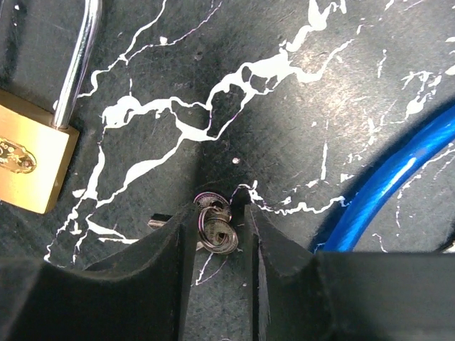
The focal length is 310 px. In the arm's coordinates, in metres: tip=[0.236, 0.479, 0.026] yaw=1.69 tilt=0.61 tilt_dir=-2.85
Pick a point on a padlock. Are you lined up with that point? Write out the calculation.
Padlock: at (1, 153)
Going straight down, the gripper lands at: (219, 208)
Gap right in the picture: about -0.097 m
Gap up in the picture: about 0.029 m
Picture right, in the arm's axes = (cos(yaw), sin(yaw)) = (cos(1.69), sin(1.69)) = (-0.119, 0.993)
Picture up, in the arm's axes = (-sin(yaw), cos(yaw)) = (-0.993, -0.119)
Move = gap right * picture right + gap up * picture up = -0.097 * (-0.119, 0.993) + 0.029 * (-0.993, -0.119) = (-0.017, -0.100) m
New position = tip + move = (0.236, 0.479) + (-0.017, -0.100) = (0.219, 0.379) m
Distance to move = sqrt((-0.017)^2 + (-0.100)^2) = 0.101 m
Lined up (within 0.02 m)? 0.101 >= 0.02, so no
